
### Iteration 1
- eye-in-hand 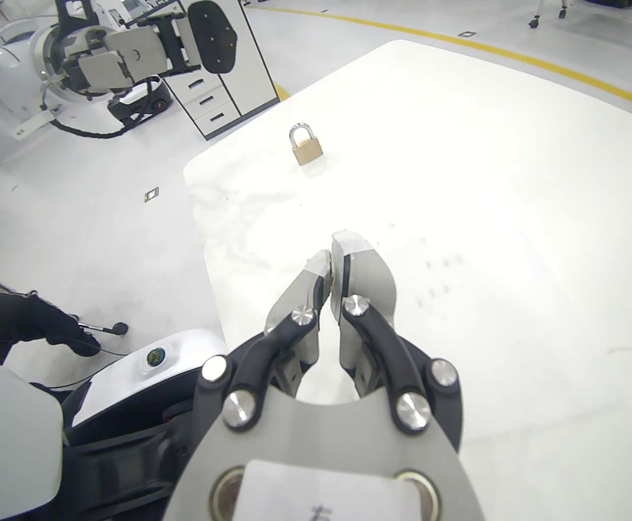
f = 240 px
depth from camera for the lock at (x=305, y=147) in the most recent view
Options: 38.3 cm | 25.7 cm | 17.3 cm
38.3 cm
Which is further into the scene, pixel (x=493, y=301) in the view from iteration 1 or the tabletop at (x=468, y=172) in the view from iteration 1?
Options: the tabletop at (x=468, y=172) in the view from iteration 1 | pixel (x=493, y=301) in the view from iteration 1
the tabletop at (x=468, y=172) in the view from iteration 1

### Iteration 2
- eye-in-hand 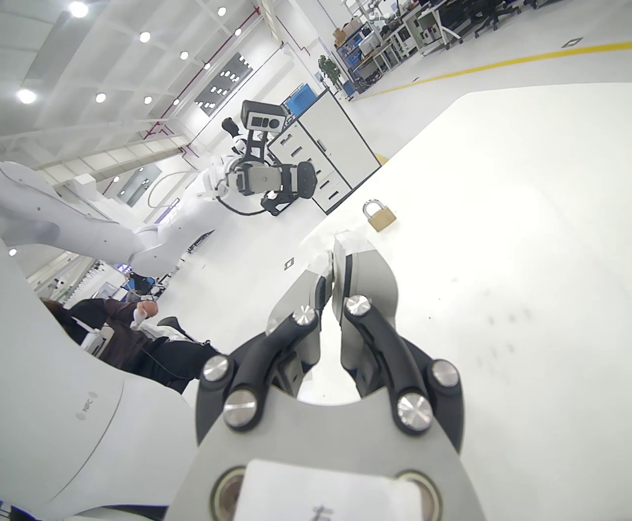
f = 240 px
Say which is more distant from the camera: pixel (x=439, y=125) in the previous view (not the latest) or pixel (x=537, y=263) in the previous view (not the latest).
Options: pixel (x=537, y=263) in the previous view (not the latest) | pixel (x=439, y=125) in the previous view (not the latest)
pixel (x=439, y=125) in the previous view (not the latest)

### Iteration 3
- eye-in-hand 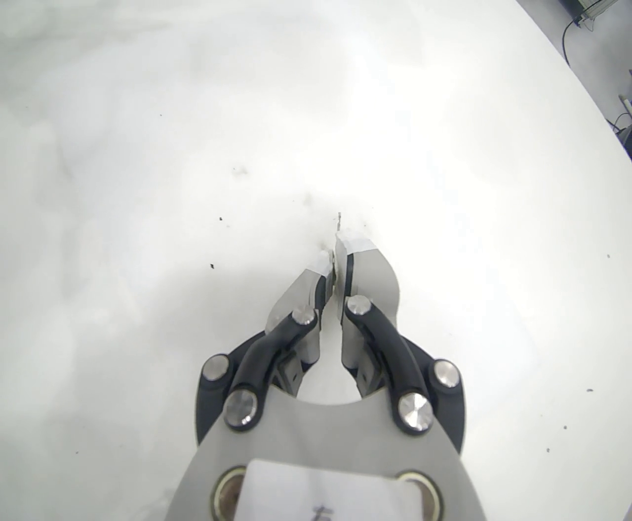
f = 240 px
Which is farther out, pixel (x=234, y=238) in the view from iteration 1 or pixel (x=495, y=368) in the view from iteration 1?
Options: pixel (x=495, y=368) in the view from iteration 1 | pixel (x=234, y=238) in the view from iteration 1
pixel (x=234, y=238) in the view from iteration 1

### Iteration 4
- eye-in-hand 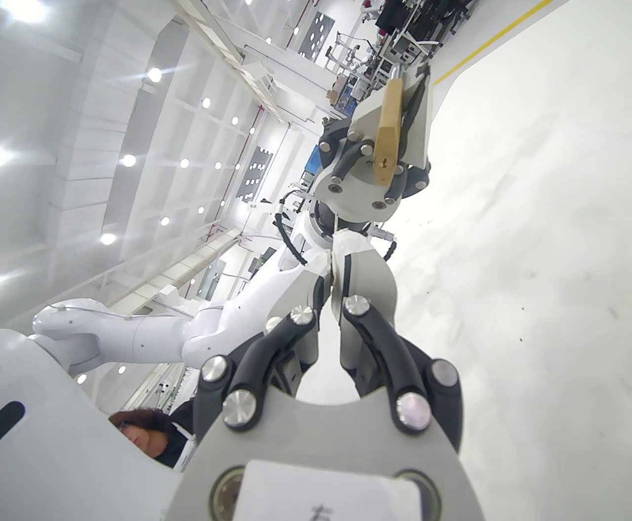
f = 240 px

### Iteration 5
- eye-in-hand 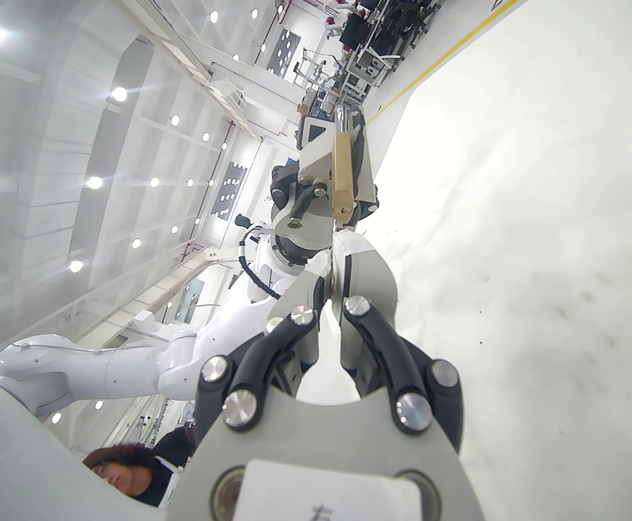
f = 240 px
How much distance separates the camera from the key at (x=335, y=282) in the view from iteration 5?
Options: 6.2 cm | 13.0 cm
13.0 cm

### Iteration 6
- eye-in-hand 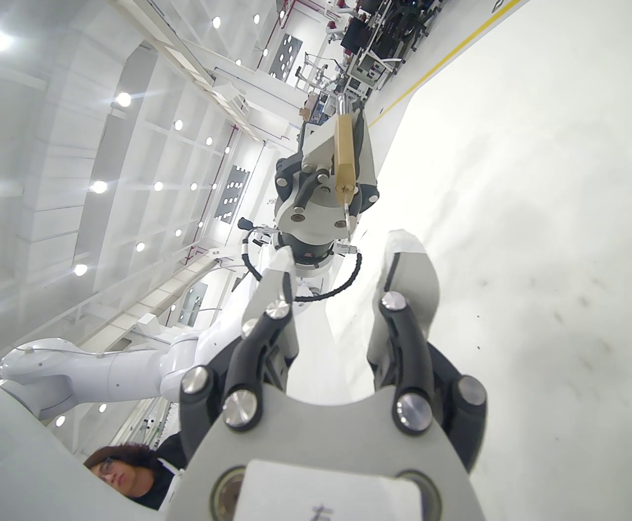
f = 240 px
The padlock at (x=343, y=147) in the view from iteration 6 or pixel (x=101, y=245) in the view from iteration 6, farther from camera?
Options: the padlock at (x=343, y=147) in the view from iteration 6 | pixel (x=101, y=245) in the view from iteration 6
pixel (x=101, y=245) in the view from iteration 6
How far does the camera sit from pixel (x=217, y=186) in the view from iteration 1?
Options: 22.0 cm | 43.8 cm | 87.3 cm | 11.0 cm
43.8 cm
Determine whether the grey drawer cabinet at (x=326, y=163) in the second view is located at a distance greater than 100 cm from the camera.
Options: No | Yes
Yes
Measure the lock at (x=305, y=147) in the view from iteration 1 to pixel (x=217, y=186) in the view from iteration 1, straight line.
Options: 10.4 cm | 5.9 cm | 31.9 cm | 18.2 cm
18.2 cm
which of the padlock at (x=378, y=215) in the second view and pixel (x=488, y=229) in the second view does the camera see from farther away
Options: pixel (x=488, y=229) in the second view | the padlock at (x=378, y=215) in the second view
the padlock at (x=378, y=215) in the second view
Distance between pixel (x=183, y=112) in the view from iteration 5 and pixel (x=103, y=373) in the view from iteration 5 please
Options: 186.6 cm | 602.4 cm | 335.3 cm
602.4 cm
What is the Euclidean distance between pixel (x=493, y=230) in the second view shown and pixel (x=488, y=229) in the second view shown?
0.7 cm.
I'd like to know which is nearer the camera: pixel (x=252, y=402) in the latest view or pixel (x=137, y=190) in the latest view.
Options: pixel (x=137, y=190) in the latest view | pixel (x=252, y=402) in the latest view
pixel (x=252, y=402) in the latest view
